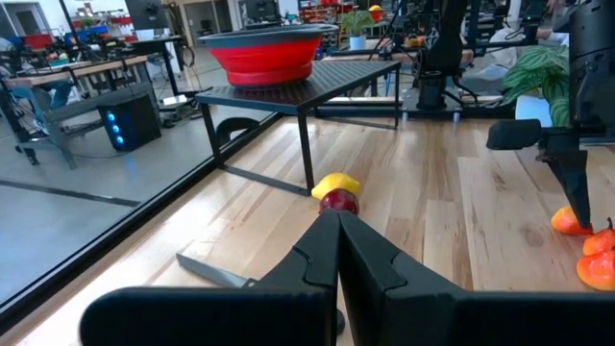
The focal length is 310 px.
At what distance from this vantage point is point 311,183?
1.487 feet

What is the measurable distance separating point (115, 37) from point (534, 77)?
3905mm

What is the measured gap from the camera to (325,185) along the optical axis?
42.0 centimetres

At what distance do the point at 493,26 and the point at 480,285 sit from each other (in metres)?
2.06

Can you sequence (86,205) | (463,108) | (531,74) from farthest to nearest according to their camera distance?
1. (86,205)
2. (463,108)
3. (531,74)

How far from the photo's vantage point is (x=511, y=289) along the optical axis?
27.7 cm

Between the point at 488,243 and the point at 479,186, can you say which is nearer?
the point at 488,243

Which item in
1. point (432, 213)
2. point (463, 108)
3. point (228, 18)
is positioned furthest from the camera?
point (228, 18)

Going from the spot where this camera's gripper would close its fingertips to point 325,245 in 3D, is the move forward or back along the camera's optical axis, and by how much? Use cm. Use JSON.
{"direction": "back", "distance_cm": 3.3}

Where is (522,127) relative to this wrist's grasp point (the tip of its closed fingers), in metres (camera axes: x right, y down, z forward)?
(0.193, -0.065, 0.185)

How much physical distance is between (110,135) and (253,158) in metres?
3.30

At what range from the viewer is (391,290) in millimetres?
57

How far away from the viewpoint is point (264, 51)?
43.0 centimetres

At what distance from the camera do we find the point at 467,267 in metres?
0.30

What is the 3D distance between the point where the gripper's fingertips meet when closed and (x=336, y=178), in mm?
316

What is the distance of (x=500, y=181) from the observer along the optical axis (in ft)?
1.46

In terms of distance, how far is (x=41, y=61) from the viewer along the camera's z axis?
2.74 m

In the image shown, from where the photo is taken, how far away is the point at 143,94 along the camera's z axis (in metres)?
3.37

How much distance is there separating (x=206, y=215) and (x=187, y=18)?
3972 mm

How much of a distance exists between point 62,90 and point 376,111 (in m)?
3.39

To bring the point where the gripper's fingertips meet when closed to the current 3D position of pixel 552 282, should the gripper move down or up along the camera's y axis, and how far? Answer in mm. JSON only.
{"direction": "down", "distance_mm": 78}

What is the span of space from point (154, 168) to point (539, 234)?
2.92 m

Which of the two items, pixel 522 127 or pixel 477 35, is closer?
pixel 522 127

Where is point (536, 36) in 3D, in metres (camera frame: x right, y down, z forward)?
(1.242, -0.762, 1.681)

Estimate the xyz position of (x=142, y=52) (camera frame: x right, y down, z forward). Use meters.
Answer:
(-1.851, -1.367, 3.425)

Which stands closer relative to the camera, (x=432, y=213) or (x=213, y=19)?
(x=432, y=213)

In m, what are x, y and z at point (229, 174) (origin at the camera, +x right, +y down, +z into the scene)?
(-0.142, -0.002, 0.553)
